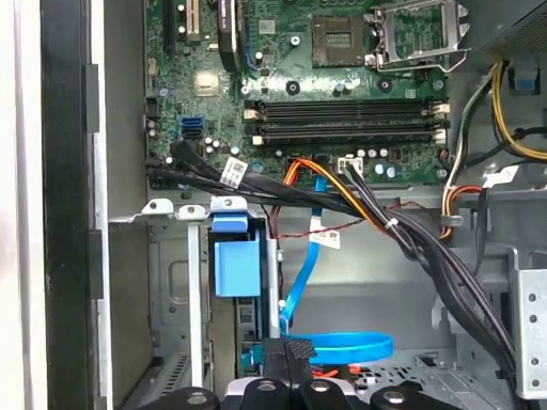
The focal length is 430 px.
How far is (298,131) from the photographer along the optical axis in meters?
0.33

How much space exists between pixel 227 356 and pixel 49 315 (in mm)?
83

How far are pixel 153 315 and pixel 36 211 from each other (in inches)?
5.32

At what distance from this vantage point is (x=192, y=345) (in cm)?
20.5

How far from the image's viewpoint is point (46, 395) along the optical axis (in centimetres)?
18.4

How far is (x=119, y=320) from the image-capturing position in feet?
0.87

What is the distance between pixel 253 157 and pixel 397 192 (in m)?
0.12

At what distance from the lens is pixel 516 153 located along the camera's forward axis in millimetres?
315

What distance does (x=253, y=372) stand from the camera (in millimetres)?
206

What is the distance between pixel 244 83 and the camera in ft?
1.12

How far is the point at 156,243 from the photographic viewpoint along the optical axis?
0.35 metres

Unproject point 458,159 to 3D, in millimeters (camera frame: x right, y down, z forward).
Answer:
(146, -36, 339)

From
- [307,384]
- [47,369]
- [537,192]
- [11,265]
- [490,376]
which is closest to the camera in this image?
[307,384]

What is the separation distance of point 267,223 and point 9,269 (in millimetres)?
269

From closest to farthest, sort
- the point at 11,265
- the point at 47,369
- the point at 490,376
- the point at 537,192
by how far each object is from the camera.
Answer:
the point at 47,369 < the point at 537,192 < the point at 490,376 < the point at 11,265

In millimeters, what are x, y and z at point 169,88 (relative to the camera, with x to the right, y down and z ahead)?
(-85, -95, 340)

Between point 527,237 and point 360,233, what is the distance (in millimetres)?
135

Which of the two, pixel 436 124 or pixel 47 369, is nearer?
pixel 47 369

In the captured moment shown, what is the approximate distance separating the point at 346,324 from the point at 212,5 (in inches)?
11.28

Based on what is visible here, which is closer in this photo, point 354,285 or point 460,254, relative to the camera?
point 460,254

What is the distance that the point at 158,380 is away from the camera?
0.968 ft

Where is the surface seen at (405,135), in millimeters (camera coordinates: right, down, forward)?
(102, -54, 330)

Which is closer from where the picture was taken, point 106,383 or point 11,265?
point 106,383
